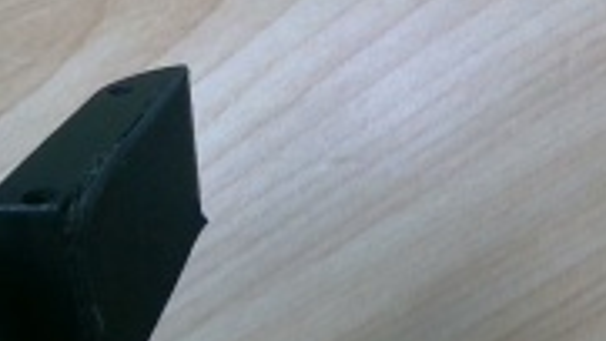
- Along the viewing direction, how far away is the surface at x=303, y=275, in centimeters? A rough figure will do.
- around 14 centimeters
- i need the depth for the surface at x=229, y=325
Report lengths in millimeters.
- around 141 millimeters
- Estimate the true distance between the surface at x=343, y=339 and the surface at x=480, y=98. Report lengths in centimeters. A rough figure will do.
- around 6 centimeters
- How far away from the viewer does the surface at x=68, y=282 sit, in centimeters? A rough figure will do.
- around 7 centimeters
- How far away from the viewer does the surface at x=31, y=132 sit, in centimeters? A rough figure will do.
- around 16 centimeters
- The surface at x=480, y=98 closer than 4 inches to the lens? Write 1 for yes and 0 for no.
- 0
